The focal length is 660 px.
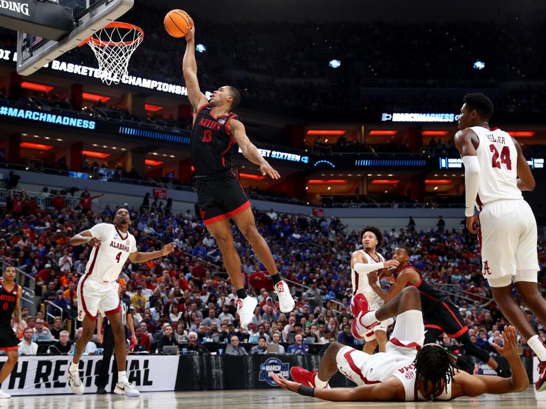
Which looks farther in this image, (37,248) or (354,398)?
(37,248)

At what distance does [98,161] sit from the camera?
3982 centimetres

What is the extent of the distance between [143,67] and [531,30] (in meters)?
29.2

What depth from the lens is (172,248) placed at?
953cm

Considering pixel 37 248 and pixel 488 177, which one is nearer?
pixel 488 177

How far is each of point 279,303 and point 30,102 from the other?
87.9 feet

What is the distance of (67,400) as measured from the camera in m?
8.38

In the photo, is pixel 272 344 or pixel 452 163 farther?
pixel 452 163

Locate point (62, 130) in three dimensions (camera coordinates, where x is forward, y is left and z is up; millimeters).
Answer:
(34295, 10919, 3831)

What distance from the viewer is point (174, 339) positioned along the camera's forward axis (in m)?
14.5

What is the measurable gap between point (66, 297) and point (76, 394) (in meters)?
5.81

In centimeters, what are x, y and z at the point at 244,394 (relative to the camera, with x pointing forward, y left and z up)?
(1012, 44, -293)

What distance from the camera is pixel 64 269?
59.9 feet

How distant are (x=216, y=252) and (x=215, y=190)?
1872cm

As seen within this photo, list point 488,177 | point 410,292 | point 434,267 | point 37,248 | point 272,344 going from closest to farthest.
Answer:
point 488,177 → point 410,292 → point 272,344 → point 37,248 → point 434,267

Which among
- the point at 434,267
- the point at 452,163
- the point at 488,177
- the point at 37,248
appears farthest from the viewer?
the point at 452,163

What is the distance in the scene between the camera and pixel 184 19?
7.80 metres

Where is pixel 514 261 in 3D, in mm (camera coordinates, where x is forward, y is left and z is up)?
(5726, -2098, -496)

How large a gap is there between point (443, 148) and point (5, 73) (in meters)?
26.3

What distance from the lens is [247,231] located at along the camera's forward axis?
7.59 metres

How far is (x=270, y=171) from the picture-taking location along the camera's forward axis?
269 inches

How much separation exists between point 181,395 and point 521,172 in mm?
6344

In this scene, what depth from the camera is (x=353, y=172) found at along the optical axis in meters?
44.3
